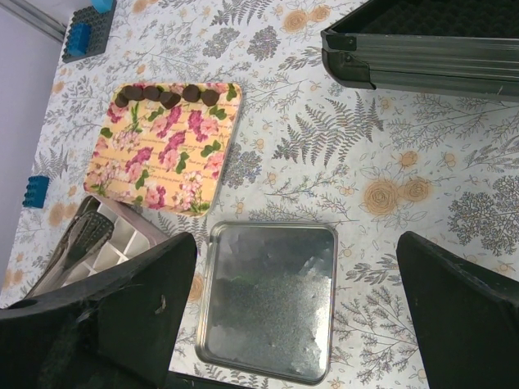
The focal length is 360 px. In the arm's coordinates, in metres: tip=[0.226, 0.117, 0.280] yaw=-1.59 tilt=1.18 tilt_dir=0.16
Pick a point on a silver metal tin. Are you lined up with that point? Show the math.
Silver metal tin: at (267, 309)
Spot straight below the gripper: (400, 274)
Error right in the image ~ -0.167 m
Error up in the image ~ -0.039 m
Image right, in the arm's axes = (cos(yaw), sin(yaw)) = (cos(-1.59), sin(-1.59)) = (-0.019, -1.000)
Image up, in the arm's axes = (-sin(yaw), cos(yaw)) = (1.000, -0.019)
Move = error right * image right + error up * image up = -0.167 * (-0.019, -1.000) + (-0.039) * (1.000, -0.019) = (-0.036, 0.168) m
Target = tip + move = (0.226, 0.117) + (-0.036, 0.168) = (0.190, 0.285) m
Distance to move = sqrt((-0.036)**2 + 0.168**2) = 0.172 m
Lined up (within 0.02 m)? 0.172 >= 0.02, so no
